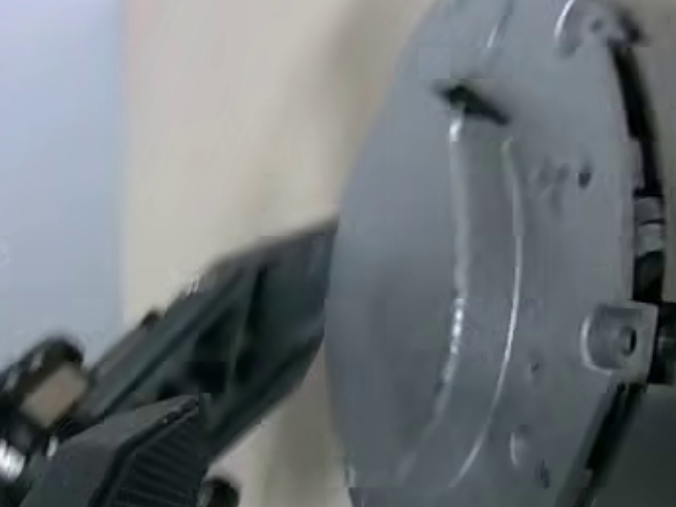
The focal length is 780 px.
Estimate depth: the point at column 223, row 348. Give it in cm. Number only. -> 13.6
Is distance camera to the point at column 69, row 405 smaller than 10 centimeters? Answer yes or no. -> No.
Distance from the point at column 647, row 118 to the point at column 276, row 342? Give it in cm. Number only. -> 8.1
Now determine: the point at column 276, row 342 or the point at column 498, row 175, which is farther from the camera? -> point at column 276, row 342
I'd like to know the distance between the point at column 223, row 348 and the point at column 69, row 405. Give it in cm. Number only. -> 3.9
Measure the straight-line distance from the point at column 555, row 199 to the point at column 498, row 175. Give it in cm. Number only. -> 0.9
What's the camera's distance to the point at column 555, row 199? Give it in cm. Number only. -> 7.6
